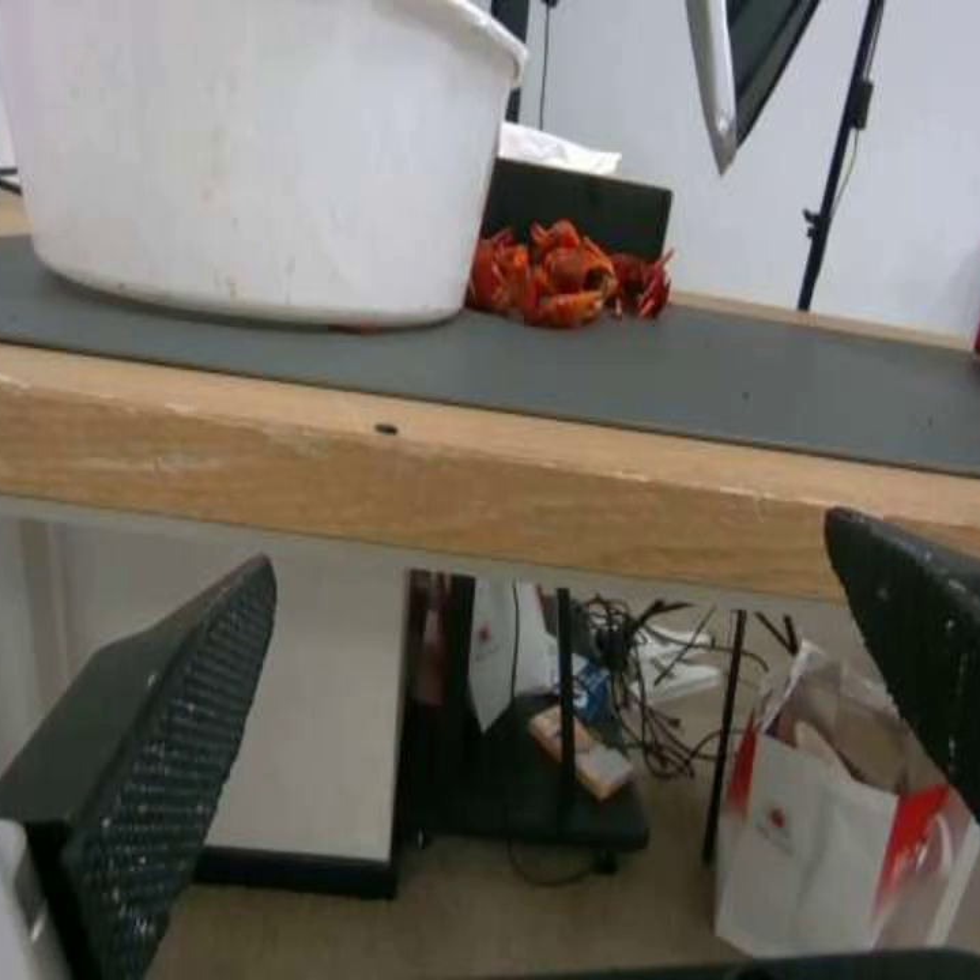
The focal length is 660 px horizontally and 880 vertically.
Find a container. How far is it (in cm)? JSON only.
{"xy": [248, 158], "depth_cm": 21.2}
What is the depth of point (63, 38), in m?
0.203
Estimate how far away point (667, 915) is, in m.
1.086
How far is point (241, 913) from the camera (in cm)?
99.3
